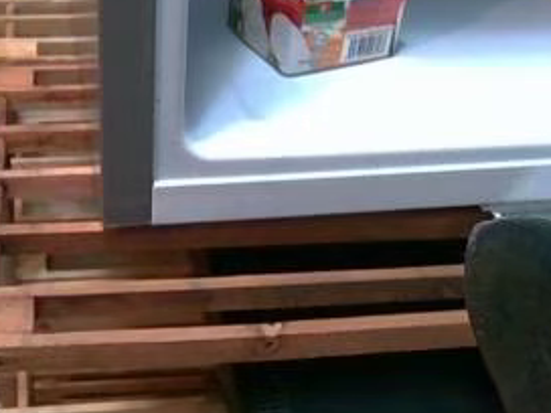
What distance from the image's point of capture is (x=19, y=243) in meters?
0.369

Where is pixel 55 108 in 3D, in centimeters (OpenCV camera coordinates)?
(-13.5, -6.1, 48.8)

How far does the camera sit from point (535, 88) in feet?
1.483

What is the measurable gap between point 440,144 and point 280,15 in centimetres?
10.1

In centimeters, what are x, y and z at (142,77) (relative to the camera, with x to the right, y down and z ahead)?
(-5.4, -5.3, 32.9)

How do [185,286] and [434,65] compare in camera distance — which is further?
[434,65]

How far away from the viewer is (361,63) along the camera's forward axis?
448 millimetres

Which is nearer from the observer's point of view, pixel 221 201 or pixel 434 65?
pixel 221 201

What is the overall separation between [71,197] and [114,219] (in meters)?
0.059

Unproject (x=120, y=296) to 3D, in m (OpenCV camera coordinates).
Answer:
(-0.066, 0.038, 0.344)

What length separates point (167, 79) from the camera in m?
0.336

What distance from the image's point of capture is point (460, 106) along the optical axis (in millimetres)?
426

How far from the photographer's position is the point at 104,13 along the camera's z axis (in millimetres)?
311

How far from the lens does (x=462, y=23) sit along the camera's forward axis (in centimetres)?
50.7

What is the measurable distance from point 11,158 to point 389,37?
0.716 ft

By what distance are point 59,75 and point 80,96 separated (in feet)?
0.099

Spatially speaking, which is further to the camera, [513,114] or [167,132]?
[513,114]

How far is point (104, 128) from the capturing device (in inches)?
13.41

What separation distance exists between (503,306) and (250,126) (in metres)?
0.296

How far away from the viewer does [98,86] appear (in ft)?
1.086

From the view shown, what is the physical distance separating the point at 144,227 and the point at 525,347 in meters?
0.297
